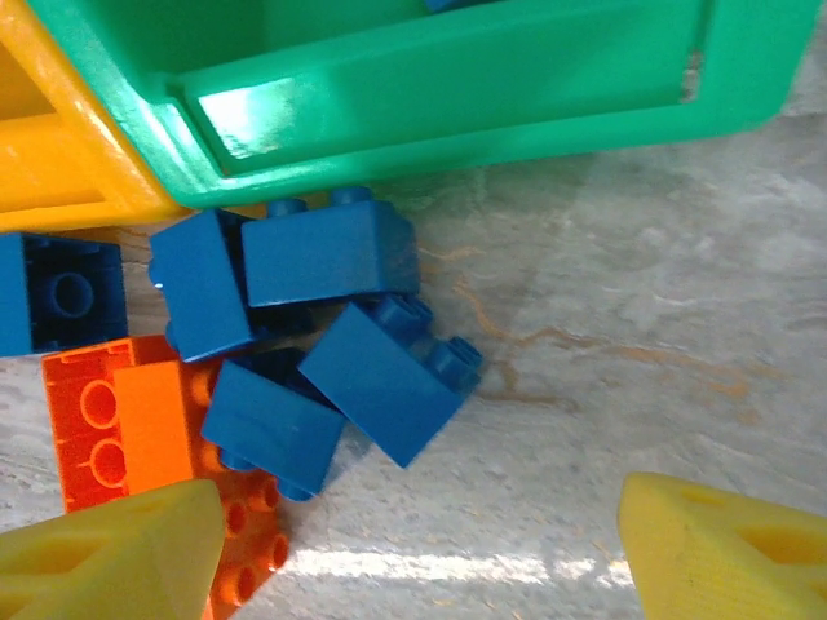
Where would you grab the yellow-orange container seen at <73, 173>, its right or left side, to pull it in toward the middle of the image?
right
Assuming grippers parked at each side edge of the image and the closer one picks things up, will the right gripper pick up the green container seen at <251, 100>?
no
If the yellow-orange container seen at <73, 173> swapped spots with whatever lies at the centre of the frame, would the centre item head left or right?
left
